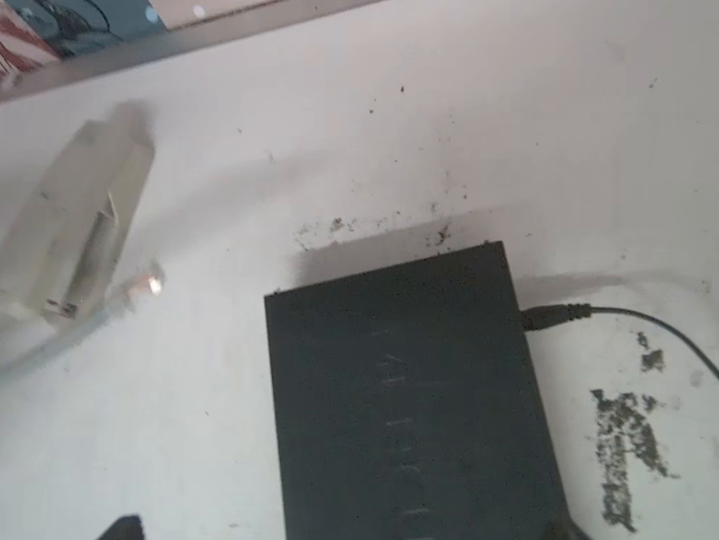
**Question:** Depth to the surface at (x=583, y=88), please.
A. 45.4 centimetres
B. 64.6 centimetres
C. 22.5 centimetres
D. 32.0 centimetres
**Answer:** C. 22.5 centimetres

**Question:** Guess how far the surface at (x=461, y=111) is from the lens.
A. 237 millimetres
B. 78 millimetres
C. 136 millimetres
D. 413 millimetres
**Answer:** A. 237 millimetres

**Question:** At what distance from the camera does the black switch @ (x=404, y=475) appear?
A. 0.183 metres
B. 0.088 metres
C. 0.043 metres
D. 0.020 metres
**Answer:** A. 0.183 metres

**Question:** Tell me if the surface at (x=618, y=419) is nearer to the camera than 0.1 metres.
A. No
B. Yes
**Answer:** A. No

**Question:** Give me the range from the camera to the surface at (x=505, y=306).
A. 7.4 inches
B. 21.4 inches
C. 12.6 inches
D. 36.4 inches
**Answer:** A. 7.4 inches

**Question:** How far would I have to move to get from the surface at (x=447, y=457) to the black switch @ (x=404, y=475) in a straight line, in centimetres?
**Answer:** 1.7 centimetres

